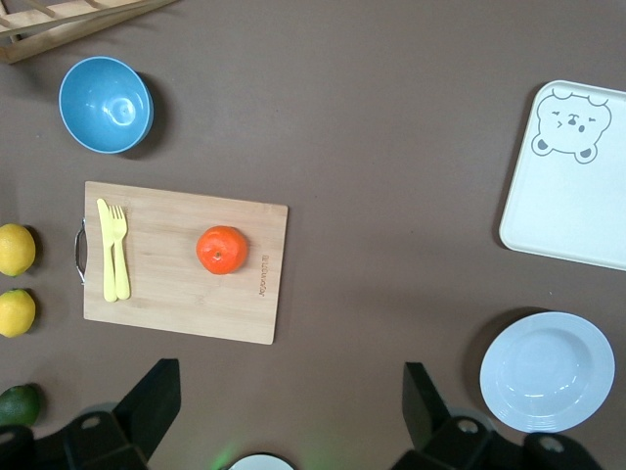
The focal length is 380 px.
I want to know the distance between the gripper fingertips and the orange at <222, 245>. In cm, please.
About 42.0 centimetres.
